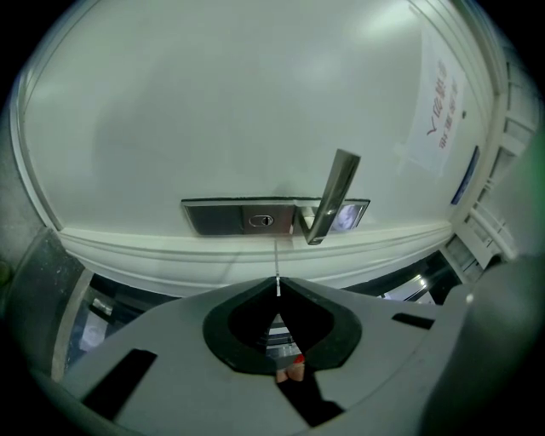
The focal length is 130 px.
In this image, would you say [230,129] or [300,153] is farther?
[300,153]

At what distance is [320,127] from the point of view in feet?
0.43

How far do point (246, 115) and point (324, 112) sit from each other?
0.294ft

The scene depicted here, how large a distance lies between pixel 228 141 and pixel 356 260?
1.128 ft

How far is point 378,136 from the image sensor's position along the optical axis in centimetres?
13.6

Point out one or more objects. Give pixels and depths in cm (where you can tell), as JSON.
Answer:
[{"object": "thin pale metal key", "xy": [278, 282]}, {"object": "grey steel lock plate", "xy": [217, 217], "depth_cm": 19.1}]

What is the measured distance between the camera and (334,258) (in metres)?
0.26

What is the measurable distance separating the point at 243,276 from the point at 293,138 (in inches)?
9.97

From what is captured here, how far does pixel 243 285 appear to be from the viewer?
3.42 inches

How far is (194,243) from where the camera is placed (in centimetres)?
22.1

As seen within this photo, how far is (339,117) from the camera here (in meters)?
0.12

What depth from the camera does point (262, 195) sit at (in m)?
0.19

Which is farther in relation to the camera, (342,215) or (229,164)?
(342,215)

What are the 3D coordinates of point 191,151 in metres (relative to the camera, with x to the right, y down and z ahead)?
(-0.102, -0.082, 0.133)

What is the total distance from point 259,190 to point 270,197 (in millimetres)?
21

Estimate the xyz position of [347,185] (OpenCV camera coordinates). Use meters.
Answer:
(0.071, -0.031, 0.111)

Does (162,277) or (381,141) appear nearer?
(381,141)

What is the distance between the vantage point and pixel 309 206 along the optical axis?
194 millimetres
